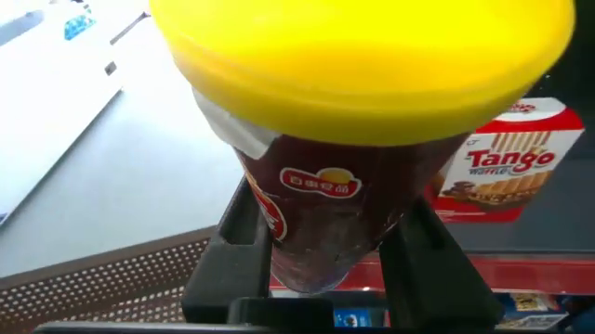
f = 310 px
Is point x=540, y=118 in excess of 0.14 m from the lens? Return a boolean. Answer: True
